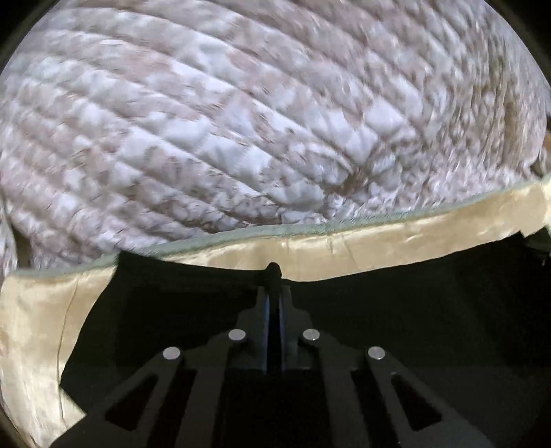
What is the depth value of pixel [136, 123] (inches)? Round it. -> Roughly 6 in.
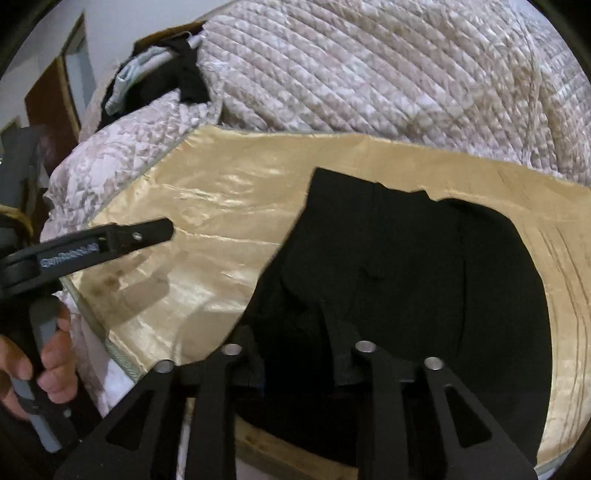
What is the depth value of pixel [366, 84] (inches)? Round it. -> Roughly 14 in.
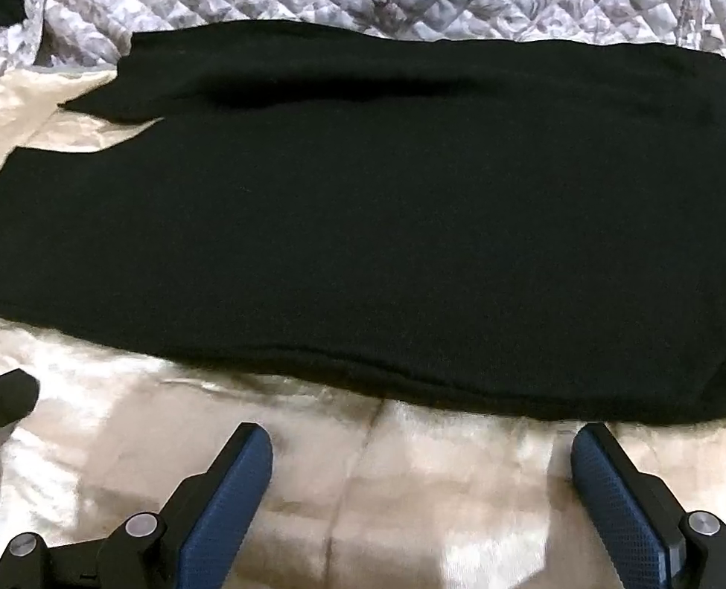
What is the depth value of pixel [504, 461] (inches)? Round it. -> Roughly 4 in.
